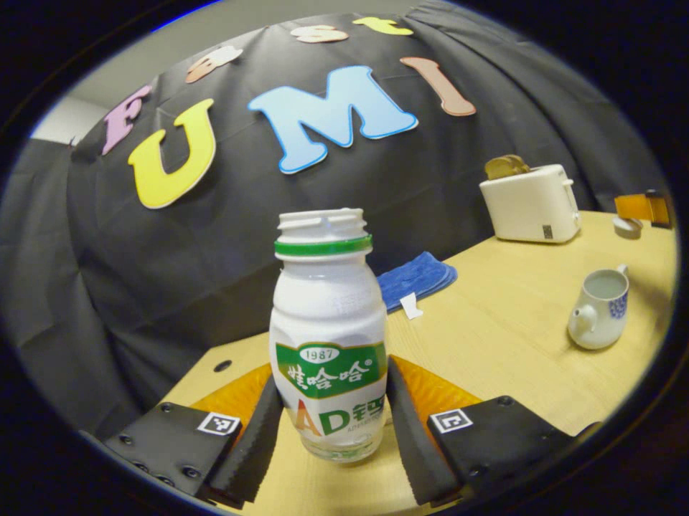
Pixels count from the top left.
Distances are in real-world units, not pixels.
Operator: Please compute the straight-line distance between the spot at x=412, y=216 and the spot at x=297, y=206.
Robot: approx 266 mm
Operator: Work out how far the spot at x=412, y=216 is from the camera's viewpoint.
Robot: The spot at x=412, y=216 sits about 513 mm away.
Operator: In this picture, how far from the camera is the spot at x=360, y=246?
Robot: Around 89 mm.
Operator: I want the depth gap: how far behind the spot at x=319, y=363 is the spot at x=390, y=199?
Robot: Approximately 422 mm.
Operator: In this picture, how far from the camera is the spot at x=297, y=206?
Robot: About 500 mm from the camera.
